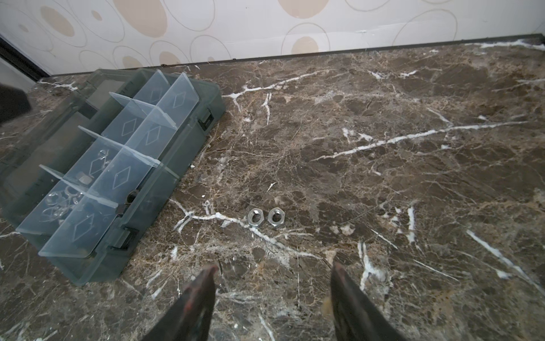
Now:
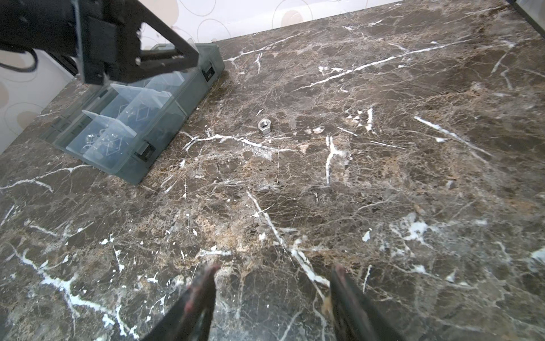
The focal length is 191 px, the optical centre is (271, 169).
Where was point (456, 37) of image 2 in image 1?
[508, 115]
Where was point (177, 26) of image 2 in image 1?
[165, 39]
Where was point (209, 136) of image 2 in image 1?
[207, 214]
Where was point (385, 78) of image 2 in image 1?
[427, 162]
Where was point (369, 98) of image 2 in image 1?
[408, 191]
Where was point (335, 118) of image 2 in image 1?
[367, 214]
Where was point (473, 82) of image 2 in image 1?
[535, 189]
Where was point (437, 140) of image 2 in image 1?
[498, 274]
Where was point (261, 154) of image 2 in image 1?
[275, 256]
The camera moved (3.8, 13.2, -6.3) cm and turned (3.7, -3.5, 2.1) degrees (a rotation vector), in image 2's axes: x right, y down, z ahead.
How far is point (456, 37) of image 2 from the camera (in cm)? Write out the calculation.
Same point in image 1: (508, 115)
Lens distortion: small, but non-square pixels can throw off triangulation
Depth ≈ 30.4 cm
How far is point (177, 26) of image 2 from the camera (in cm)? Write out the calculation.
Same point in image 1: (165, 39)
Lens distortion: small, but non-square pixels can throw off triangulation
Depth ≈ 53.7 cm
